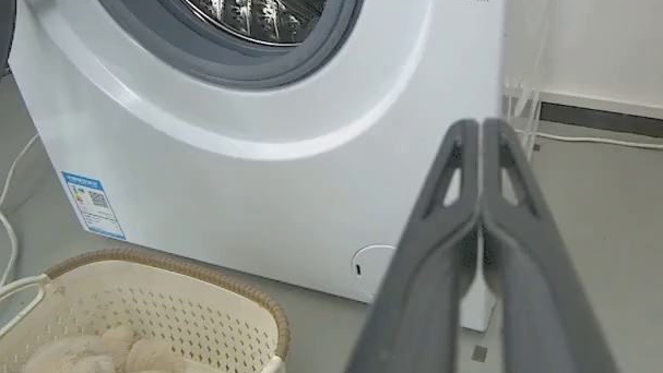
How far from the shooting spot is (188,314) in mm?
679

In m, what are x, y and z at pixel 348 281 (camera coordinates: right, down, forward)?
(0.025, 0.117, 0.707)

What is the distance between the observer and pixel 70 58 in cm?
67.8

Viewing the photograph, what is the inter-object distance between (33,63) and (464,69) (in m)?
0.54

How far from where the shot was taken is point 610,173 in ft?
2.88

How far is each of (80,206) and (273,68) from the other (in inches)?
17.09

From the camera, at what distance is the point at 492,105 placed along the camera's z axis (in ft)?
1.49

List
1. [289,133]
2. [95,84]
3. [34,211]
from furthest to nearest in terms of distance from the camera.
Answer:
[34,211] > [95,84] > [289,133]

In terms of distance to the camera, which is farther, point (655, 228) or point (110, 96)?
point (655, 228)

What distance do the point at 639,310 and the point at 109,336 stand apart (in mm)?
642

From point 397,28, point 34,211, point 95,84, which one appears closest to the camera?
point 397,28

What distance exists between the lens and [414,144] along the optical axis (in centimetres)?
52.3

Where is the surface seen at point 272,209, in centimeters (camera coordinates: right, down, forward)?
(-6.6, 2.5, 68.1)

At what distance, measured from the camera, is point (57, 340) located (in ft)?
2.12

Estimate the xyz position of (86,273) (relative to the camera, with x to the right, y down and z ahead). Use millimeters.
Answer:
(-258, 89, 682)

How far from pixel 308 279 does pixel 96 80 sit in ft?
1.13

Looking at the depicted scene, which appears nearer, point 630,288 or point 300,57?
point 300,57

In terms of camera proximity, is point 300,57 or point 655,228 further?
point 655,228

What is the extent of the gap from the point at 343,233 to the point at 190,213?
0.714ft

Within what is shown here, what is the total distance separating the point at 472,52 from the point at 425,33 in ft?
0.15

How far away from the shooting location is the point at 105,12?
0.64 metres

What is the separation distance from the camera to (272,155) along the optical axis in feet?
2.06

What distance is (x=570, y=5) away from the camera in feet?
2.78
